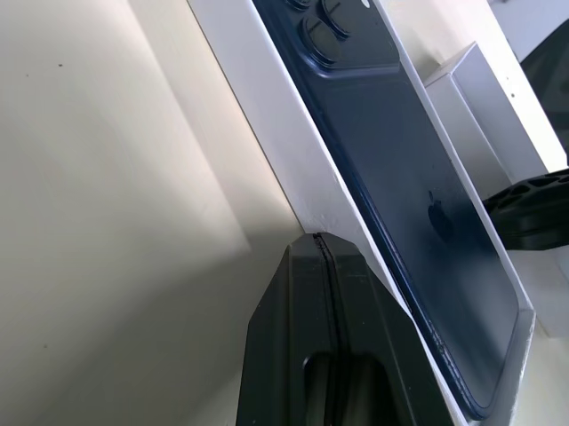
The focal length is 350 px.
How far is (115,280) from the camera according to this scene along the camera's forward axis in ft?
0.25

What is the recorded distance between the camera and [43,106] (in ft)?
0.26

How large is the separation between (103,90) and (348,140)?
65 millimetres

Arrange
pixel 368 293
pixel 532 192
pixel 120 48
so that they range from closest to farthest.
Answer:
pixel 368 293 < pixel 120 48 < pixel 532 192

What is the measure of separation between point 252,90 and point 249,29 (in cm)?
1.6

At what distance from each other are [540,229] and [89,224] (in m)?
0.19

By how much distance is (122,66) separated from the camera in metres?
0.09

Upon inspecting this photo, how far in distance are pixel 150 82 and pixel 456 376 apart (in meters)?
0.12

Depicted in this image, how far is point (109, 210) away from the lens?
8.0cm

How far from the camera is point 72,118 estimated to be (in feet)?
0.27

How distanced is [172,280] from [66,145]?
0.04m

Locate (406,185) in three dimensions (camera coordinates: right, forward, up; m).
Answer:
(0.038, 0.110, 0.009)

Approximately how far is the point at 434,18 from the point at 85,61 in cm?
30.8

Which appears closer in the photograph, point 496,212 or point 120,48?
point 120,48

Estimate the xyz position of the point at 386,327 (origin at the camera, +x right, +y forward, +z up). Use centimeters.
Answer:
(1.8, 6.1, -2.0)

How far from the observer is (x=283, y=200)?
114 millimetres

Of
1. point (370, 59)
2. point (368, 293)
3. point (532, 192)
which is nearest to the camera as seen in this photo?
point (368, 293)

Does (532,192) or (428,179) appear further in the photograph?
(532,192)

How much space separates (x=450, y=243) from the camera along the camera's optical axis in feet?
0.39

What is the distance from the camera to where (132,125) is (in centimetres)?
9.0

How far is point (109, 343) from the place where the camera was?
0.07 metres

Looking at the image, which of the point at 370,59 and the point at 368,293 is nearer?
the point at 368,293

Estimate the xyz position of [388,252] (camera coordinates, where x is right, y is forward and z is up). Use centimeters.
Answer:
(2.7, 9.2, -1.0)
